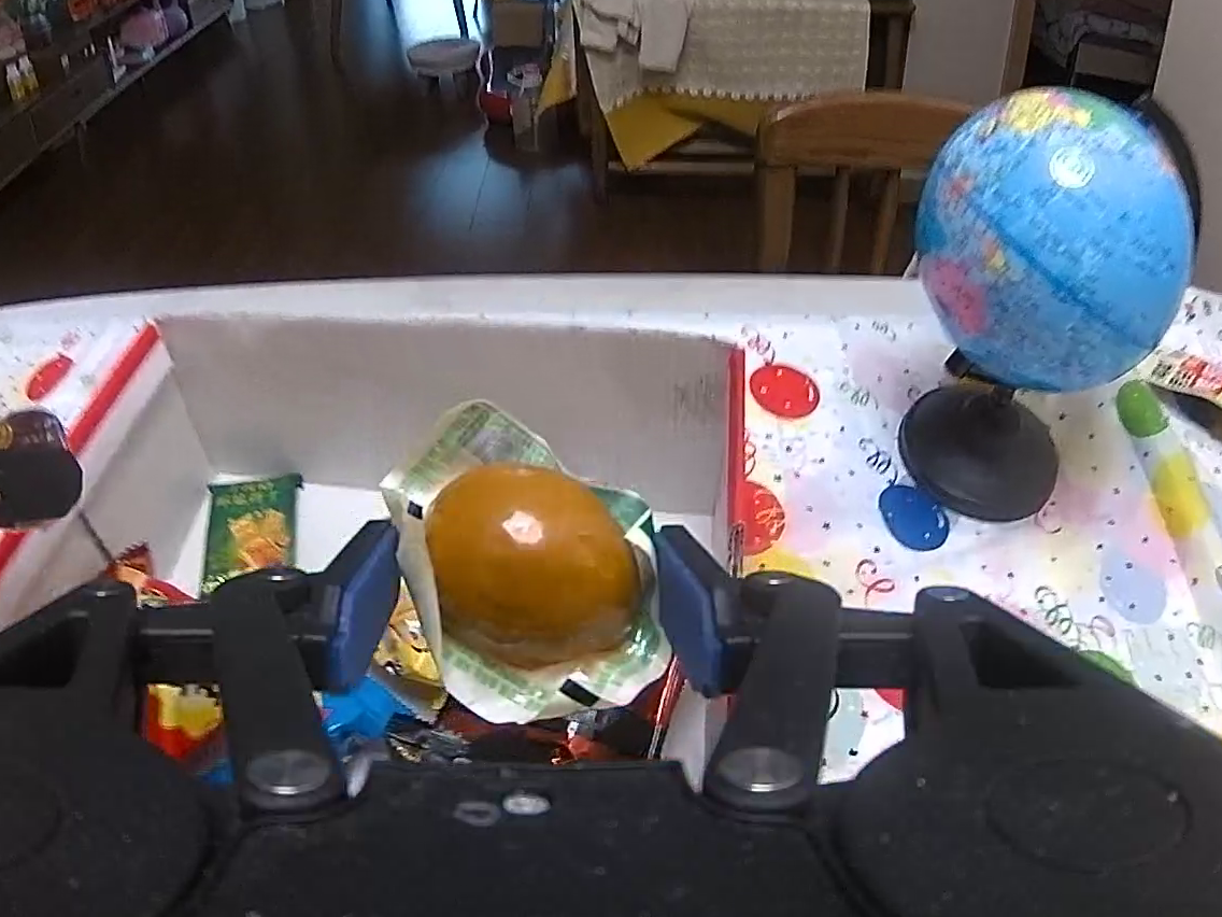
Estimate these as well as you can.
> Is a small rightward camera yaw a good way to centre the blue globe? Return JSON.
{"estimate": "yes"}
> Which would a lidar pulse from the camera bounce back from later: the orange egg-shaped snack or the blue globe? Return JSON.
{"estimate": "the blue globe"}
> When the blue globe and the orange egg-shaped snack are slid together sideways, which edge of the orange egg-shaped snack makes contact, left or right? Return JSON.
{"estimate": "right"}
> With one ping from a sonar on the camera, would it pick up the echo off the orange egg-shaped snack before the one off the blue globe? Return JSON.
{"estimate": "yes"}
